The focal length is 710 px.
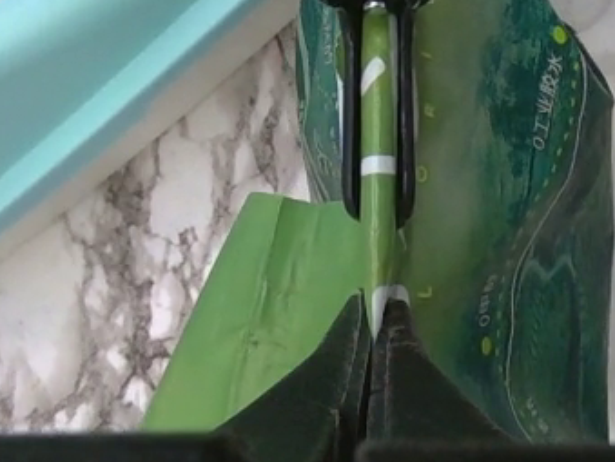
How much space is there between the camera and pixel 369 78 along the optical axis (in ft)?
0.444

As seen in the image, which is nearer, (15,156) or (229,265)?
(229,265)

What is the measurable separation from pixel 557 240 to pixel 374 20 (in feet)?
0.317

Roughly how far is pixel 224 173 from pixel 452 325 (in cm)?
24.5

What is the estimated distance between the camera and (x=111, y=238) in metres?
0.428

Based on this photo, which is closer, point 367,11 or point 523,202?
point 367,11

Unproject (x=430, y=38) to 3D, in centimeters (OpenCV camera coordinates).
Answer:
(2.7, -4.3, 15.6)

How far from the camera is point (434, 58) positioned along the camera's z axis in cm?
15.6

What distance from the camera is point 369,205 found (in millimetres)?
135

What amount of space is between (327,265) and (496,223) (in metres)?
0.044

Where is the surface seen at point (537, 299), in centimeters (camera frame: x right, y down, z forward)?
(6.4, 1.9, 19.1)

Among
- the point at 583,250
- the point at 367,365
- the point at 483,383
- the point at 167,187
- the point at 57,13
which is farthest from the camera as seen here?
the point at 167,187

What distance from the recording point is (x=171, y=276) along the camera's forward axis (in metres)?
0.411

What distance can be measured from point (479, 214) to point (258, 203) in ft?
0.185

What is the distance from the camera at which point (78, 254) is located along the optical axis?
439 millimetres

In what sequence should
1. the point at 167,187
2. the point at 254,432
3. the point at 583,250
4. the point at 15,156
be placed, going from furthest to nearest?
the point at 167,187 → the point at 15,156 → the point at 583,250 → the point at 254,432

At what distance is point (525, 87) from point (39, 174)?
0.220 meters

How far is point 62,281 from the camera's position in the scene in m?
0.447

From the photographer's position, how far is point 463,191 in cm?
16.6

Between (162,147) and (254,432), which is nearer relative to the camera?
(254,432)

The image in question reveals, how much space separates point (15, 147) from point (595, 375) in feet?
0.806

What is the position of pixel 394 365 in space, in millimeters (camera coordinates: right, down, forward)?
(13, 20, 106)

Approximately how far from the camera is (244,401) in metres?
0.174
